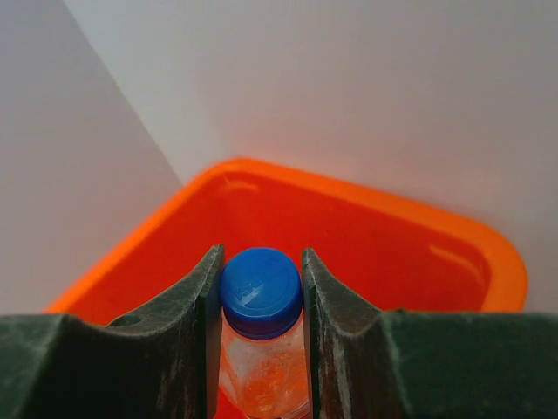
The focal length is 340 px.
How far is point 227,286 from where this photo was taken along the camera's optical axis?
0.120m

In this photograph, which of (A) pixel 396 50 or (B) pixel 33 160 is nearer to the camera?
(A) pixel 396 50

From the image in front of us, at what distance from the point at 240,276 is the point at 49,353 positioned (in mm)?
86

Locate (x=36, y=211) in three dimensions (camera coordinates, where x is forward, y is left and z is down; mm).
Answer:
(386, 281, 0)

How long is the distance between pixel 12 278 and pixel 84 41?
0.917ft

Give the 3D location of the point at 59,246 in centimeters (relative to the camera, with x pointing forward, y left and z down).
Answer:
(41.6, 27.3, 4.2)

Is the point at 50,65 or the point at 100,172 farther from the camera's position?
the point at 100,172

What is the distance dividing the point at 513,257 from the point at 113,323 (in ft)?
0.683

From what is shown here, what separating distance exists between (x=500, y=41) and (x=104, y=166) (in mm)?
428

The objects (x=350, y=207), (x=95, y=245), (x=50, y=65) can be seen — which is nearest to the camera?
(x=350, y=207)

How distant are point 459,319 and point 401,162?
0.229 meters

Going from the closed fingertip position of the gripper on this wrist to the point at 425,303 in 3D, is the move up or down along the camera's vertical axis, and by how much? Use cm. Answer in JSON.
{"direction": "down", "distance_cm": 5.6}

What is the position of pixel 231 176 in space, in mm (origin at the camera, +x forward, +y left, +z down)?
(354, 52, -36)

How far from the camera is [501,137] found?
19.3cm

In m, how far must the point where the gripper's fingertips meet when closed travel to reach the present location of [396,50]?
0.139

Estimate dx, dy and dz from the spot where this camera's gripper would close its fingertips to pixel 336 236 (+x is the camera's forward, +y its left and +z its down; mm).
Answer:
(165, -56, 3)

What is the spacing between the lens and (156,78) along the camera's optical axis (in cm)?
35.7

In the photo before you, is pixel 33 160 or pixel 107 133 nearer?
pixel 33 160

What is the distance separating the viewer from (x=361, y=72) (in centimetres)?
21.5

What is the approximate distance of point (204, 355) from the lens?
0.092 m

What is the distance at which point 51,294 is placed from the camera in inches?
16.63

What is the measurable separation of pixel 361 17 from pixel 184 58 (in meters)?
0.179

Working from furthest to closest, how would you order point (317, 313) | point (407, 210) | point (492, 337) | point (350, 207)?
point (350, 207) → point (407, 210) → point (317, 313) → point (492, 337)

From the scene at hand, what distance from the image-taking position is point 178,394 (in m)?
0.072

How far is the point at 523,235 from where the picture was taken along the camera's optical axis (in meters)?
0.229

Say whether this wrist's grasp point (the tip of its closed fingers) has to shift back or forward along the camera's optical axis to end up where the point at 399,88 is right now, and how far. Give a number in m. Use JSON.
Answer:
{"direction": "forward", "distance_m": 0.059}

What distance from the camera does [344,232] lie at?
0.303m
